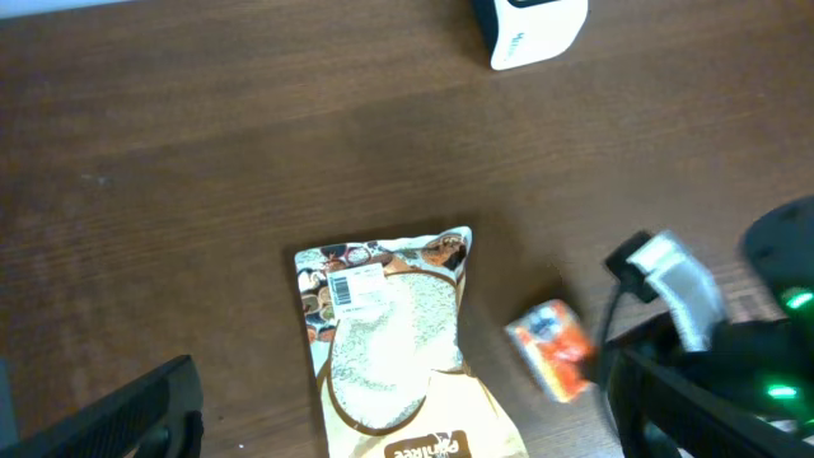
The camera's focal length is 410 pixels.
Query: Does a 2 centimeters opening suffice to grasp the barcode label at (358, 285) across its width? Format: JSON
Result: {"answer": false}
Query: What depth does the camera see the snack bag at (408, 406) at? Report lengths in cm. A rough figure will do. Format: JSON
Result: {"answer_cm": 34}
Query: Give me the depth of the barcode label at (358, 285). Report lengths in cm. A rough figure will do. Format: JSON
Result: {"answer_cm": 36}
